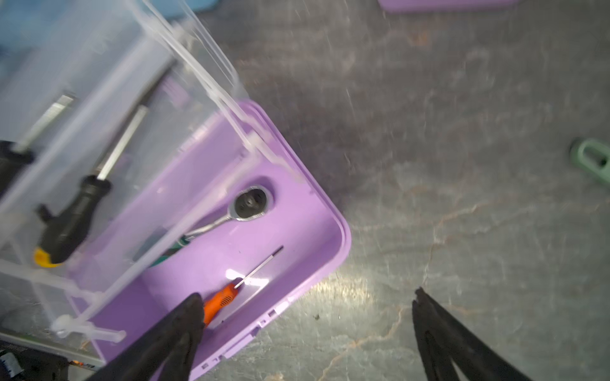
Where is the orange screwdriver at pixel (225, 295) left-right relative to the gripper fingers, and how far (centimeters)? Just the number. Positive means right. -9.6
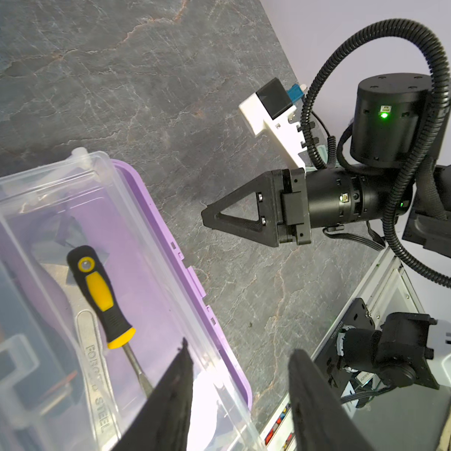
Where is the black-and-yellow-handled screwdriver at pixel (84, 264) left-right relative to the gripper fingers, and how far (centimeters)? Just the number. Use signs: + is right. -9.9
